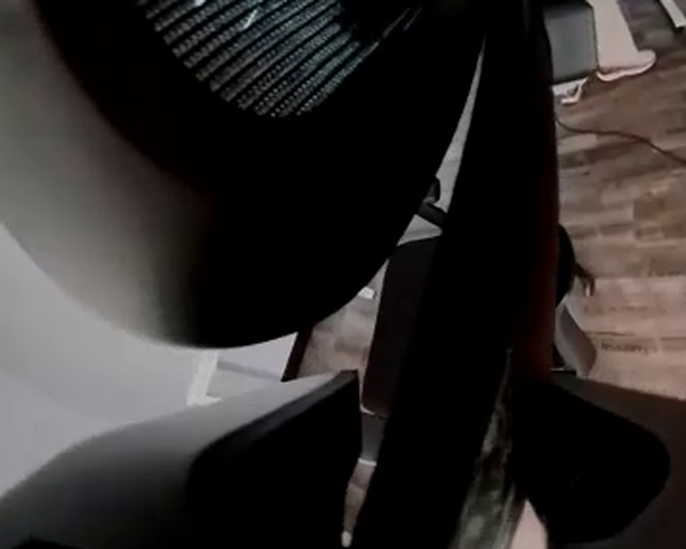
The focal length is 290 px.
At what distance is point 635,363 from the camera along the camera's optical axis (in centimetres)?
56.1

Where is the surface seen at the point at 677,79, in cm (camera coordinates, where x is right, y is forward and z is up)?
(134.4, 51.3, 81.4)

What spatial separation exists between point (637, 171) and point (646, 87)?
504 mm

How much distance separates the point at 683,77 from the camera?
1.606 feet

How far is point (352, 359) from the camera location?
5.637 feet

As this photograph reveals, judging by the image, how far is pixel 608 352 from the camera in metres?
0.642

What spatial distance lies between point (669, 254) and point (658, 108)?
0.687 metres

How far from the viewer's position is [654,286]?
558mm

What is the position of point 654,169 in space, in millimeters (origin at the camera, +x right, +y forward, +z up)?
(1088, 603, 357)

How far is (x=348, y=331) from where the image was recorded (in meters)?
1.864

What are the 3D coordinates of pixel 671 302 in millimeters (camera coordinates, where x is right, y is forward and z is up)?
(930, 503, -123)

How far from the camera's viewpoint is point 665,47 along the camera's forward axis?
54.6cm

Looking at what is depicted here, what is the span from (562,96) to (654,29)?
70.0 centimetres

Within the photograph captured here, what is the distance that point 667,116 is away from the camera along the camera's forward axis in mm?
560

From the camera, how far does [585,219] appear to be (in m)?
0.817
